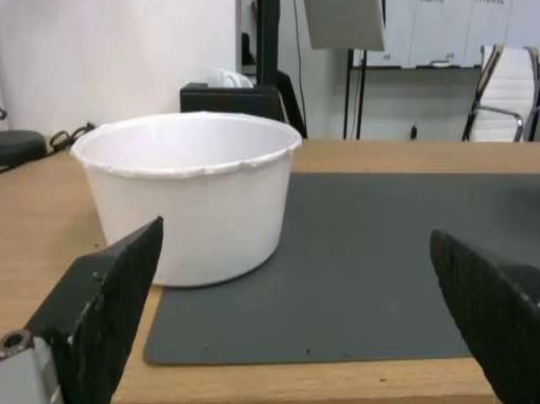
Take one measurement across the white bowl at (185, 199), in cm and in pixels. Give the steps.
Physical size ≈ 17.4 cm
Edge pixels: (96, 204), (285, 194)
Apparent size = √((285 − 96)² + (204 − 194)²) = 189 px
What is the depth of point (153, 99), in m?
0.813
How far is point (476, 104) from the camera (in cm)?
235.3
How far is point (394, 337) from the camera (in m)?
0.279
